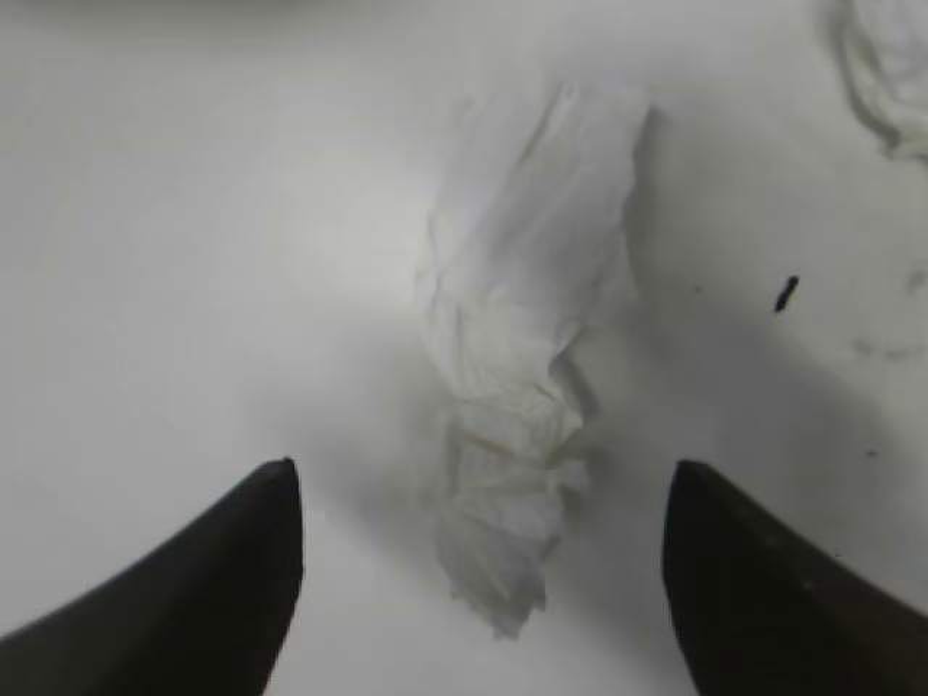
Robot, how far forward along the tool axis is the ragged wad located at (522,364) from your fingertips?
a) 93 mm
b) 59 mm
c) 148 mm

b

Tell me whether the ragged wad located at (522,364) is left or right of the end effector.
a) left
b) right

b

